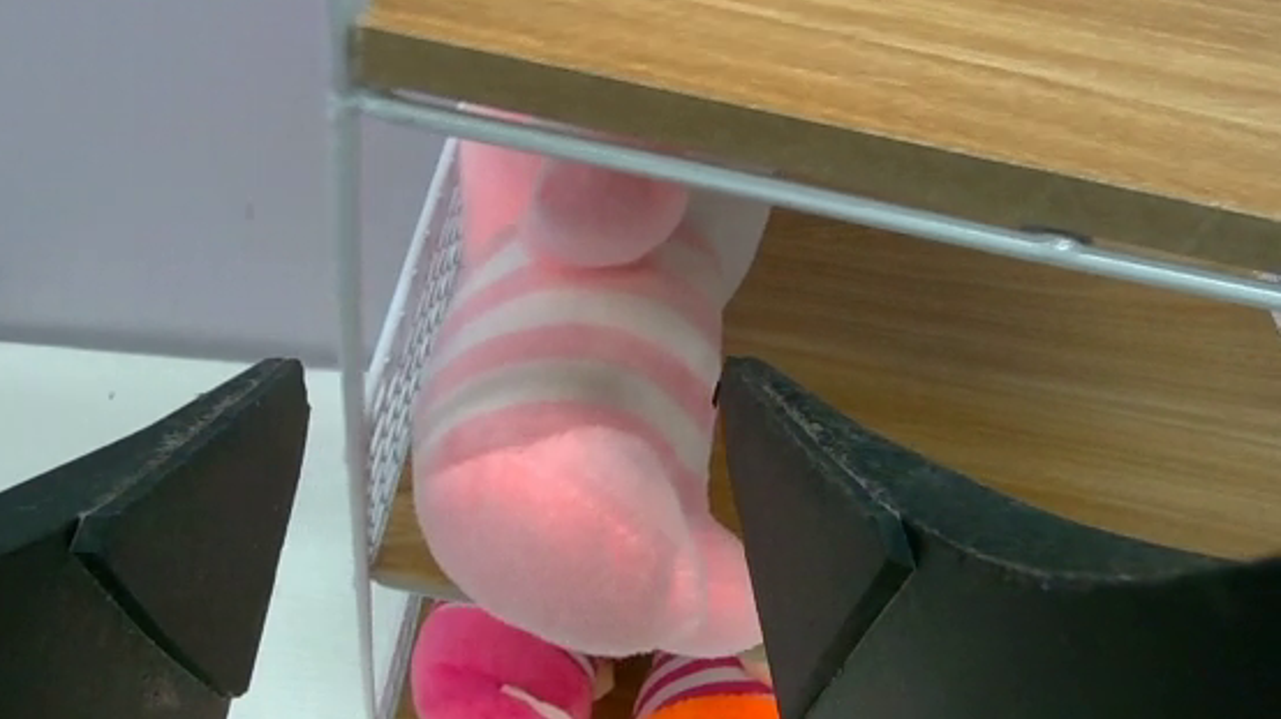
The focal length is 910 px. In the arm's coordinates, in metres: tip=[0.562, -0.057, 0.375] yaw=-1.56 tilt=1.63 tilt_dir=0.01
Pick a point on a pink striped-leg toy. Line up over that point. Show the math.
Pink striped-leg toy: at (565, 426)
Going straight down, the gripper lands at: (512, 372)
Offset right in the picture ≈ 0.012 m
Offset up in the picture ≈ 0.007 m (measured parallel to the ground, though from here the point appears below the landing spot)
Picture right, in the arm's axes = (cos(yaw), sin(yaw)) = (cos(-1.56), sin(-1.56)) = (0.011, -1.000)
Picture up, in the arm's axes = (-sin(yaw), cos(yaw)) = (1.000, 0.011)
Move = offset right × picture right + offset up × picture up = 0.012 × (0.011, -1.000) + 0.007 × (1.000, 0.011) = (0.007, -0.012) m
Target = tip + move = (0.562, -0.057) + (0.007, -0.012) = (0.569, -0.069) m
Length of the move = √(0.007² + (-0.012)²) = 0.014 m
Lined up before moving (within 0.02 m)? 0.014 < 0.02, so yes
